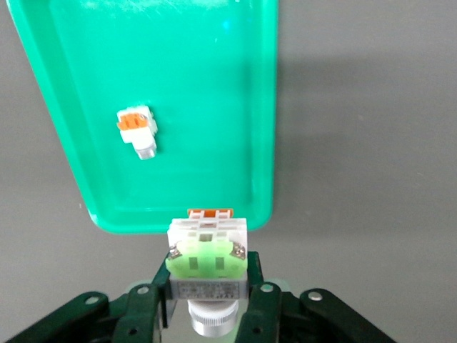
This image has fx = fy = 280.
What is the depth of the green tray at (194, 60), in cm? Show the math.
Physical span ≈ 26.3 cm
Edge pixels: (51, 116), (274, 116)
Span in pixels = 274 - 51 = 223 px
Depth = focal length · physical span / span in pixels = 280 · 26.3 / 223 = 33.0 cm
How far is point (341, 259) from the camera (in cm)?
48.0
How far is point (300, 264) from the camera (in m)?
0.49
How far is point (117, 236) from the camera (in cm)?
46.3
